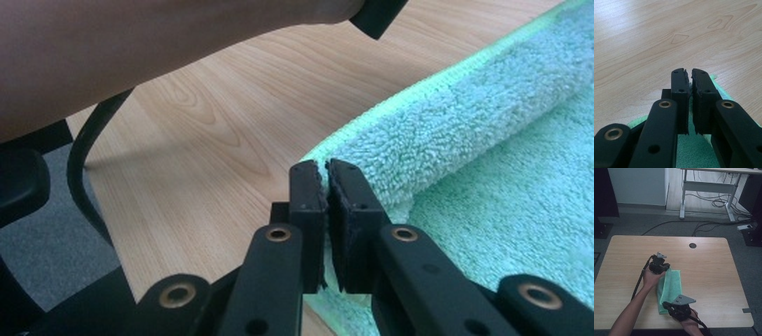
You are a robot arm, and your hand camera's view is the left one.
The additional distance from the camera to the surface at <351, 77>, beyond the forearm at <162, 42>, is 116 millimeters.
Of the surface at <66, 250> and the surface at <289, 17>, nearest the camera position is the surface at <289, 17>.
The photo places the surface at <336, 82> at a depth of 261 millimeters.
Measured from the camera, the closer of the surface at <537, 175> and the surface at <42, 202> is the surface at <537, 175>.
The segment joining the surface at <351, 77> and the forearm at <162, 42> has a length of 163 millimeters.
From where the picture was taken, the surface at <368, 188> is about 84 millimeters away.
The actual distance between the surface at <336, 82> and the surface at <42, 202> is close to 282 millimeters.
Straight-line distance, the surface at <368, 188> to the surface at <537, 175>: 141 millimeters.
